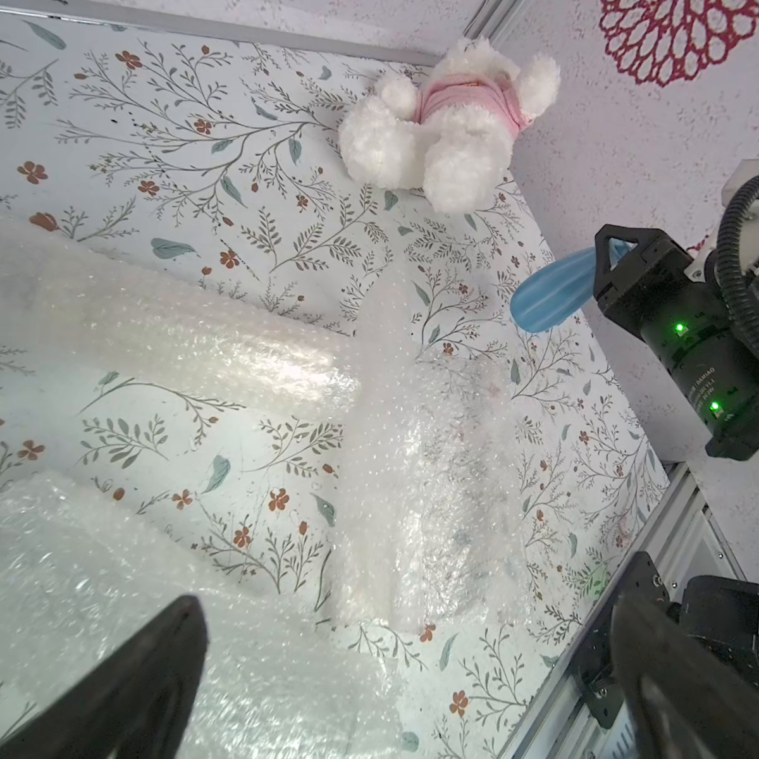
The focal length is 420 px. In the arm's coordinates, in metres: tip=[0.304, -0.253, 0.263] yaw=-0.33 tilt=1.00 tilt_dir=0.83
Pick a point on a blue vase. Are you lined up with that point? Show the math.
Blue vase: pixel (550, 300)
Going straight down, the gripper lands at: (237, 591)
Offset right in the image: about 0.239 m
Offset up in the image: about 0.236 m
Image right, in the arm's axes = (cos(yaw), sin(yaw)) = (cos(-0.33), sin(-0.33)) = (0.946, -0.324)
Image up, in the arm's axes = (-sin(yaw), cos(yaw)) = (0.324, 0.946)
Move = offset right * image right + offset up * image up = 0.239 * (0.946, -0.324) + 0.236 * (0.324, 0.946) = (0.303, 0.146) m
New position = tip + move = (0.304, -0.253) + (0.303, 0.146) = (0.607, -0.107) m
Distance to move = sqrt(0.303^2 + 0.146^2) = 0.336 m
Lined up (within 0.02 m)? 0.336 >= 0.02, so no
